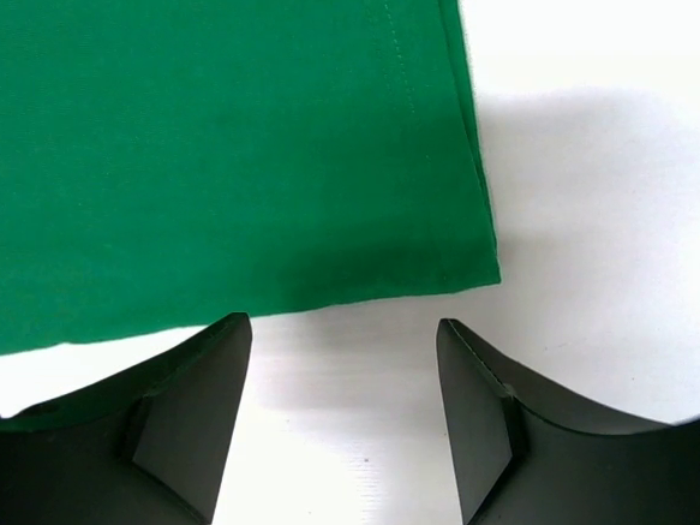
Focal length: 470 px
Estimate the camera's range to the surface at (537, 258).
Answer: about 17.1 cm
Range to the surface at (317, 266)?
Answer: about 18.2 cm
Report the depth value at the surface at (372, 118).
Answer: about 15.8 cm
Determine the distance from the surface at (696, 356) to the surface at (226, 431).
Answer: about 17.9 cm
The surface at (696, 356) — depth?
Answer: about 18.0 cm
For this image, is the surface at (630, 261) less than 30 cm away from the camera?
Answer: yes
